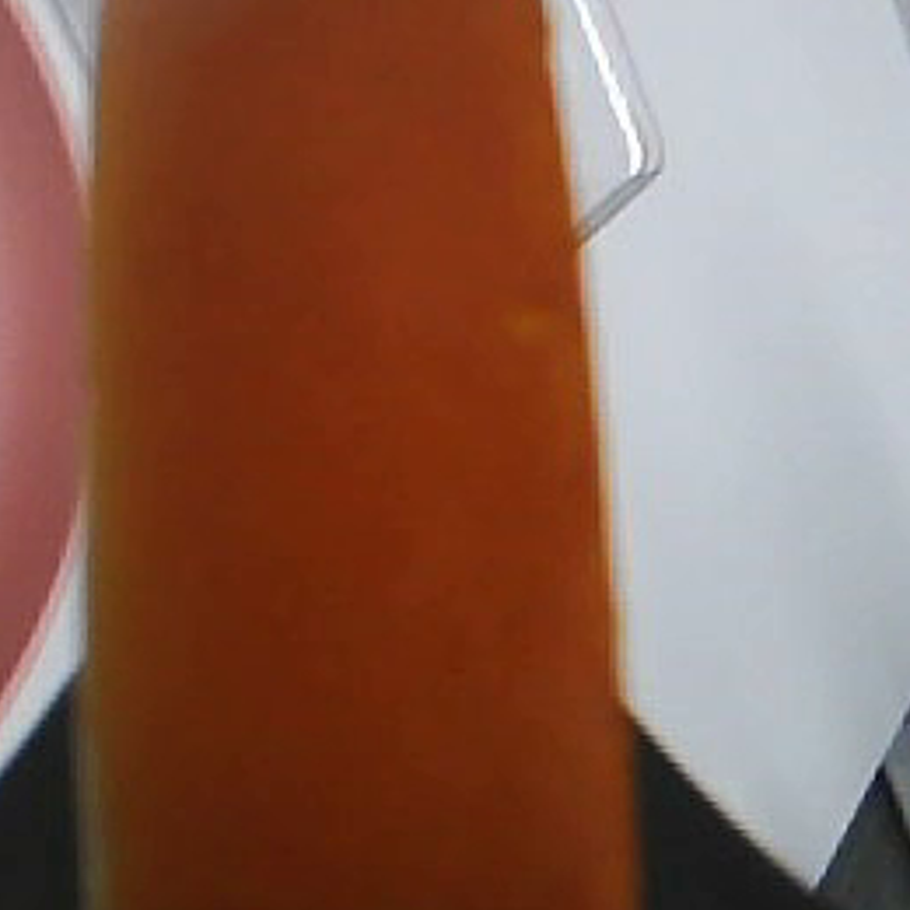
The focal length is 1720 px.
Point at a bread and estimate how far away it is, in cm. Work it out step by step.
Location: (362, 813)
Endpoints: (93, 506), (596, 477)
Size in pixels = sqrt((596 - 93)^2 + (506 - 477)^2) = 504 px
Physical size ≈ 1.9 cm
Depth = focal length * physical size / size in pixels = 1720 * 1.9 / 504 = 6.5 cm
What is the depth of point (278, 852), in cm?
6.1
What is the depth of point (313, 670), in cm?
6.2
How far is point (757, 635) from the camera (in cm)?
54.9
